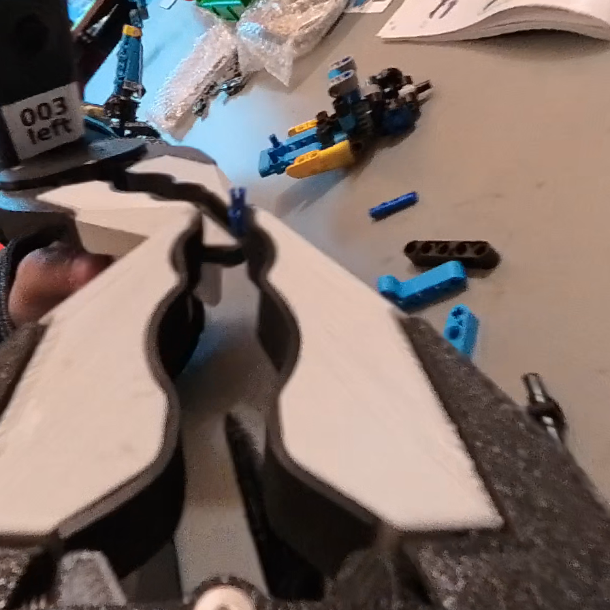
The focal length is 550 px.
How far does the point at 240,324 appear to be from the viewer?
0.304m

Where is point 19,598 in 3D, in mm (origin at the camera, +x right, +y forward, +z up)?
(-31, 56, -31)

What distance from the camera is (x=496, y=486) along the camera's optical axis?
7.3cm

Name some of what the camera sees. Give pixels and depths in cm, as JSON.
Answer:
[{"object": "loose blue pin", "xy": [391, 205], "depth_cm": 26.3}, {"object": "black beam", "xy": [451, 251], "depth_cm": 21.8}]

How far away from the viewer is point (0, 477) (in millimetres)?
66

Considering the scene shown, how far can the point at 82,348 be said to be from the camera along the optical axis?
85 millimetres

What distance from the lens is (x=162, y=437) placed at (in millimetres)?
73

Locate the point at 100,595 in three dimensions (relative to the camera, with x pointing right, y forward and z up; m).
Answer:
(-0.022, 0.056, -0.030)

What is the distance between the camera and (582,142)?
0.215 m

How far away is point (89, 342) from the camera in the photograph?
87 mm

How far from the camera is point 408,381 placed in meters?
0.087
